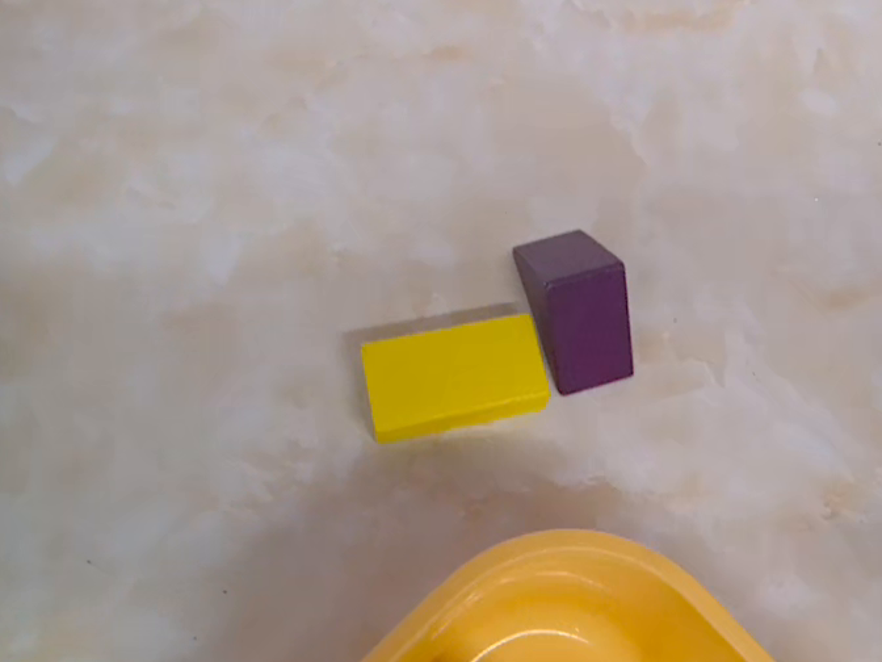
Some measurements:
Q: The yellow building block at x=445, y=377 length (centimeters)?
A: 6.0
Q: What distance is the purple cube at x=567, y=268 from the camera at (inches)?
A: 11.9
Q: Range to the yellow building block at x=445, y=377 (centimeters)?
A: 29.6
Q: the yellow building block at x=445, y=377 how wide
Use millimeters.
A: 32
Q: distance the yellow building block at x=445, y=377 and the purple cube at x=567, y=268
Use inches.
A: 2.1
